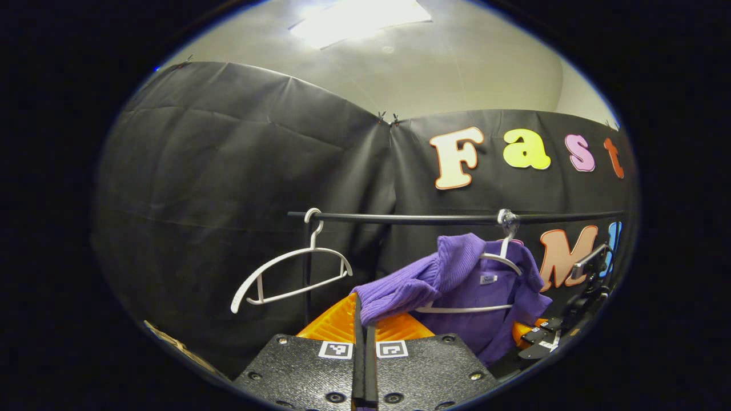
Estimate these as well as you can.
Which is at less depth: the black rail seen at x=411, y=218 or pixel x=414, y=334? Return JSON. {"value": "pixel x=414, y=334"}
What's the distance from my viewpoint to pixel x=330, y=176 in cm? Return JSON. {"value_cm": 64.9}
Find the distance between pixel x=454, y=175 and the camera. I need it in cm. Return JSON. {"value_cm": 71.4}
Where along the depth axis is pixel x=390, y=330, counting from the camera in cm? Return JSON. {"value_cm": 8.0}
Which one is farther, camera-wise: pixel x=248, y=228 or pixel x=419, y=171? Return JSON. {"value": "pixel x=419, y=171"}
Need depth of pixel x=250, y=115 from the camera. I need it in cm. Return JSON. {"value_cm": 42.7}
